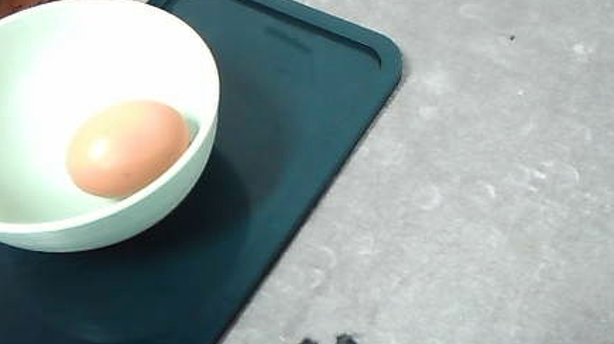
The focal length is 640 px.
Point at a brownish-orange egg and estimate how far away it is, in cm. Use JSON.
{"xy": [130, 143], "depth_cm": 28.8}
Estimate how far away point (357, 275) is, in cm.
29.8
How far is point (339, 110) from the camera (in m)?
0.346
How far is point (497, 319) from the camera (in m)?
0.285
